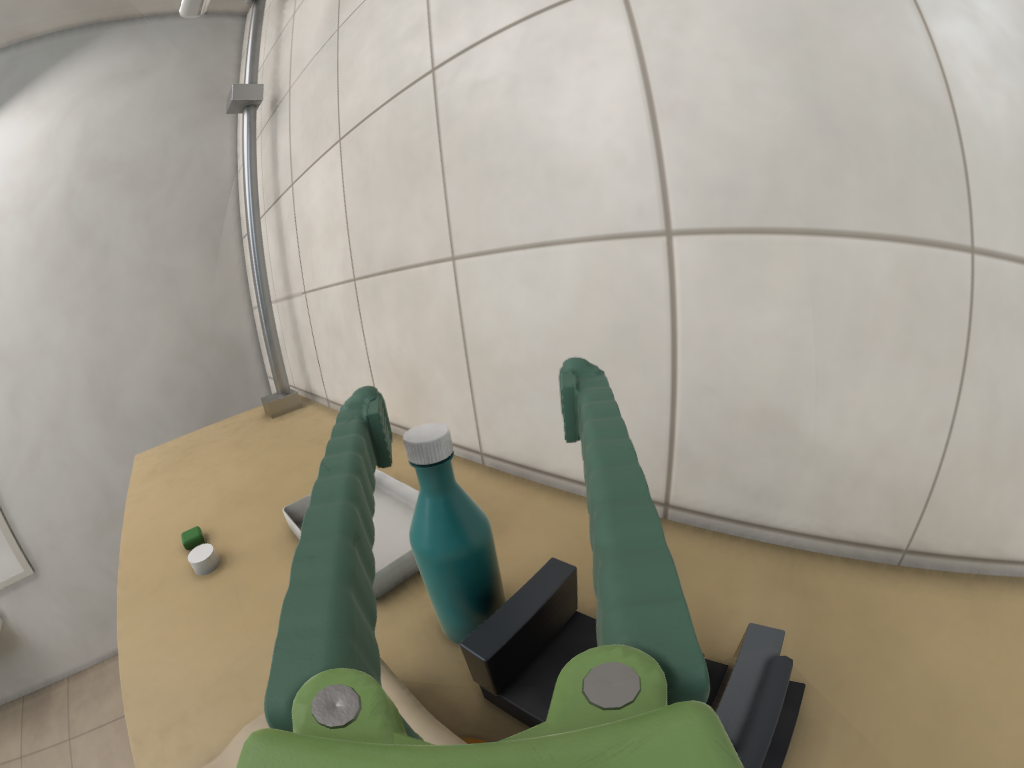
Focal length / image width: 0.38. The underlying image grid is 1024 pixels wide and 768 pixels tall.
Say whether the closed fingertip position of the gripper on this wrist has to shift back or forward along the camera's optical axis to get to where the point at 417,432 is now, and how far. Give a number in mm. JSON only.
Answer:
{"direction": "forward", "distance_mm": 20}

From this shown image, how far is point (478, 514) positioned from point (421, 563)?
0.06m

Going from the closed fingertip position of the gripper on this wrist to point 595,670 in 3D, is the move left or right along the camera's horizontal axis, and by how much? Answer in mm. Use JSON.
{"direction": "right", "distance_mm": 37}

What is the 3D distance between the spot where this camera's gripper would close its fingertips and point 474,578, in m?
0.13

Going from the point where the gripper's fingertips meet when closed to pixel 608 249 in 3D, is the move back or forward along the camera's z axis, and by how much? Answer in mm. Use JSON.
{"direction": "forward", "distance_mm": 138}

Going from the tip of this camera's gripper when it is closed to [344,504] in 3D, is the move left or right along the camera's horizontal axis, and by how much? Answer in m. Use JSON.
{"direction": "left", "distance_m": 0.031}

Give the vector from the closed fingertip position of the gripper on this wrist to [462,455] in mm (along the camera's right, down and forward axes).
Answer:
(-60, 108, 407)

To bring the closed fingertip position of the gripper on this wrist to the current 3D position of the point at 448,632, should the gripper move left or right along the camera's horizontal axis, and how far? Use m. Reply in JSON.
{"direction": "left", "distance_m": 0.031}

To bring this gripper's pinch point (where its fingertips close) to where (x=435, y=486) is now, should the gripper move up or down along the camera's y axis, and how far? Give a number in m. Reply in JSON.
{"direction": "down", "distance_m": 0.056}

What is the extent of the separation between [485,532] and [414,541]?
52 millimetres

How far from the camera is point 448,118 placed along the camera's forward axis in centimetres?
44.0

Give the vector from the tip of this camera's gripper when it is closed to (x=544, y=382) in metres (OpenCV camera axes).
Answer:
(0.064, -0.015, 0.246)

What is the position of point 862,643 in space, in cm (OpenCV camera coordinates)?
(30.2, 22.4, 17.8)

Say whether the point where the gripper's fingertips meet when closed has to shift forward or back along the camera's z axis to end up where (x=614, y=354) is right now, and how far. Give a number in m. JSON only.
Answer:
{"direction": "forward", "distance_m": 0.172}

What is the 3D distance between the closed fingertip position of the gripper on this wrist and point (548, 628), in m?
0.18

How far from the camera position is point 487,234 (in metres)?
0.46

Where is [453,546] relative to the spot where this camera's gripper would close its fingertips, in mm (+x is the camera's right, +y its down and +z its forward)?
(-17, 99, 15)

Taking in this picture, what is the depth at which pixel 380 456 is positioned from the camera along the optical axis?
196mm

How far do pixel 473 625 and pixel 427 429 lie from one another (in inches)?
6.61

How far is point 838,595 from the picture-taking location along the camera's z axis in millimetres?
237
